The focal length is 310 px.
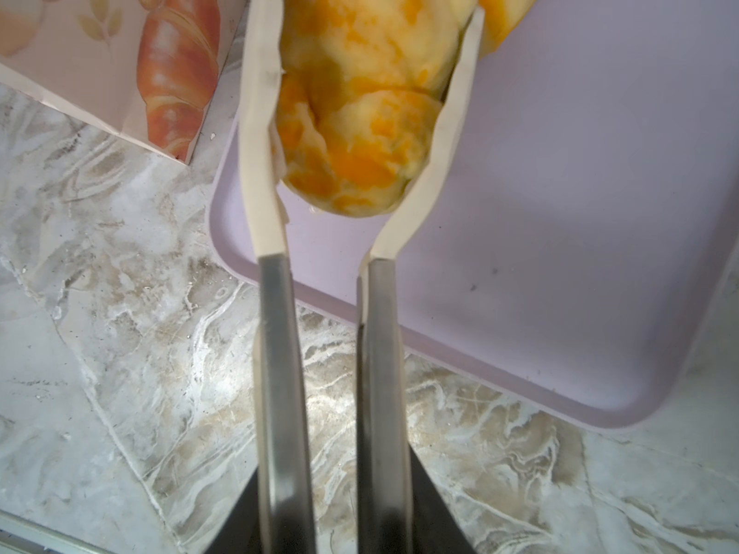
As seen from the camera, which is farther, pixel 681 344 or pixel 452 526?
pixel 681 344

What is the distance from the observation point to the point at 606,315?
186mm

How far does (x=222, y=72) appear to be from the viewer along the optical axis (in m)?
0.182

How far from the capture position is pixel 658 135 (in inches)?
7.20

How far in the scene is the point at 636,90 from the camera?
182 millimetres

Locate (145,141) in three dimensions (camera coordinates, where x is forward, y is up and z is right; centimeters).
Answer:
(14.4, 6.3, -11.2)

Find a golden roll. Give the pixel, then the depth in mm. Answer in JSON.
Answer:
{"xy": [364, 120], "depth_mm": 88}

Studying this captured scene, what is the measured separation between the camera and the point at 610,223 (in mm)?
184

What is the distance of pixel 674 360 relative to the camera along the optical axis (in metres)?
0.180

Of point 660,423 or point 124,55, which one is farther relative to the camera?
point 660,423

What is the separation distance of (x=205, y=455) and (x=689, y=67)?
1.137 ft

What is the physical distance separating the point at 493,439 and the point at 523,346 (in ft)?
0.180

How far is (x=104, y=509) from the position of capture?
7.52 inches

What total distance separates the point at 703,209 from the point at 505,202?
101 mm

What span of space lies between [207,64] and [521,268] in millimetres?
207

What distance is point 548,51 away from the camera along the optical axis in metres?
0.181

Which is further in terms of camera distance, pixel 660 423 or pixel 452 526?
pixel 660 423

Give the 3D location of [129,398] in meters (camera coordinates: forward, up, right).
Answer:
(0.189, -0.074, -0.158)
